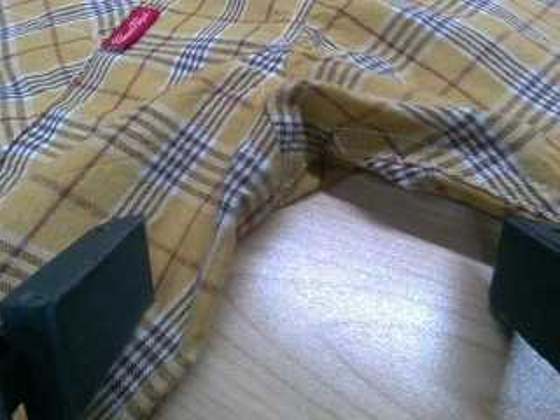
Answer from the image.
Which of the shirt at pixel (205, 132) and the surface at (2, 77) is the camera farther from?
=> the surface at (2, 77)
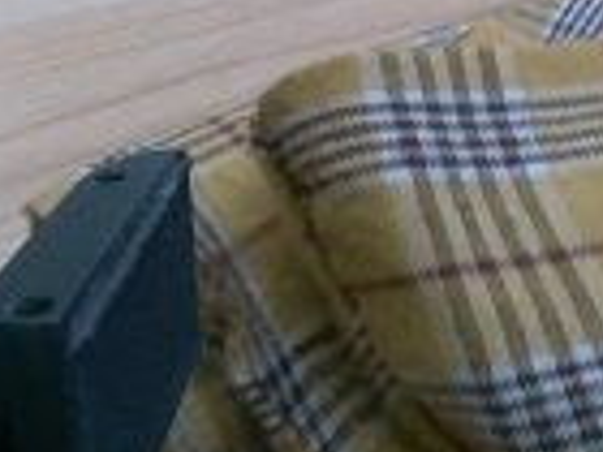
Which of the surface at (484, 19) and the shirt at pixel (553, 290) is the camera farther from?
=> the surface at (484, 19)
